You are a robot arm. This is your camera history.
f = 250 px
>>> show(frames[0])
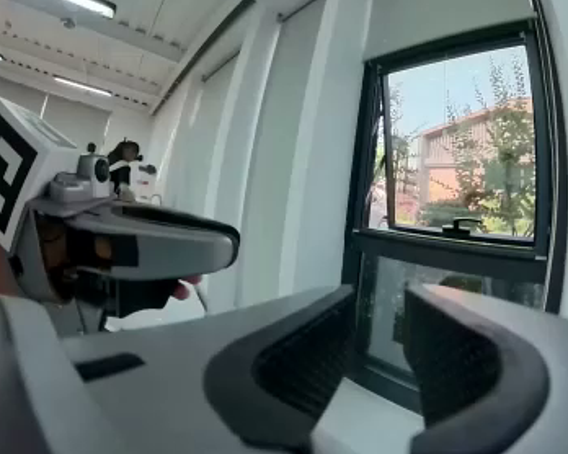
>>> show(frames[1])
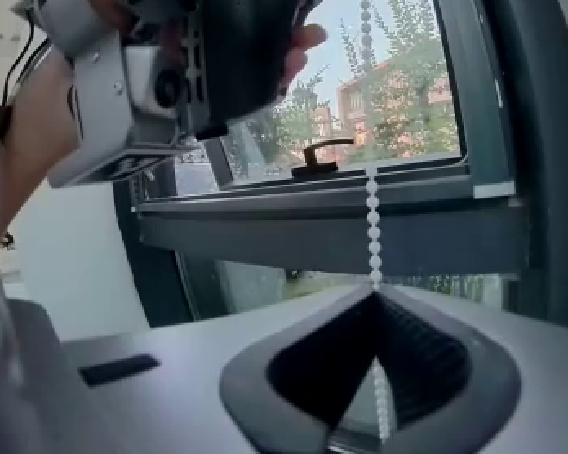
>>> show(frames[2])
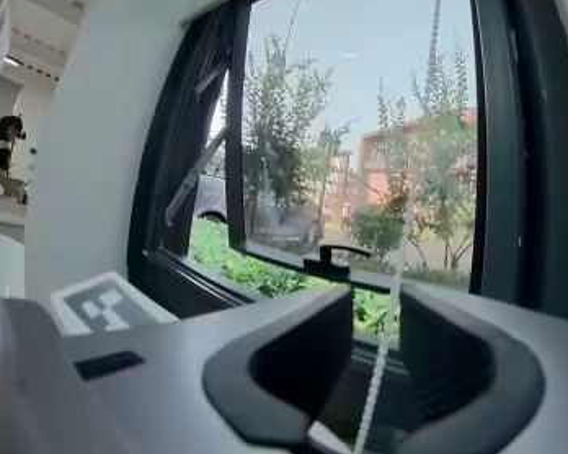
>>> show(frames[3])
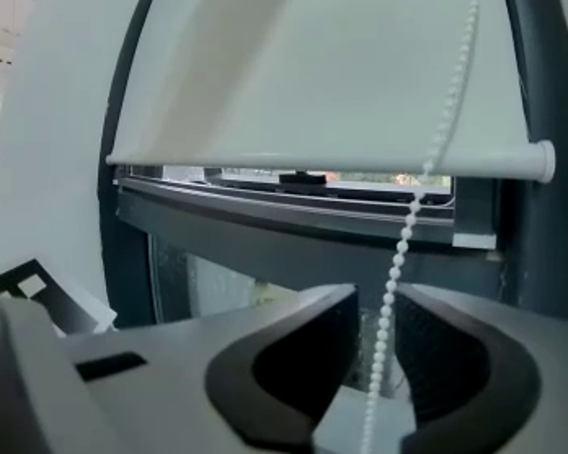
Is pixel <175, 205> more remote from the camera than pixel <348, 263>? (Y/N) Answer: Y
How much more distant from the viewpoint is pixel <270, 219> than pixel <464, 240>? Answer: around 115 millimetres
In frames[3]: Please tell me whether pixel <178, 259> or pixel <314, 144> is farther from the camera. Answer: pixel <178, 259>
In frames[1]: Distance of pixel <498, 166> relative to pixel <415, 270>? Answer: around 123 millimetres
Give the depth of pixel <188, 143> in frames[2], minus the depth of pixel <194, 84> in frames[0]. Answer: -2272 millimetres
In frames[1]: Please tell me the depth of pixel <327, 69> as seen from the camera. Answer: around 421 millimetres
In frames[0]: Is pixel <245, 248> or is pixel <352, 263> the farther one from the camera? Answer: pixel <245, 248>
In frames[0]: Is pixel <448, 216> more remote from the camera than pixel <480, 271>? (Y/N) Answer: Y
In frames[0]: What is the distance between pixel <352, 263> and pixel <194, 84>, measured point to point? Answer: around 3051 millimetres
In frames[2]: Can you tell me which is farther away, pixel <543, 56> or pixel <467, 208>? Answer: pixel <467, 208>
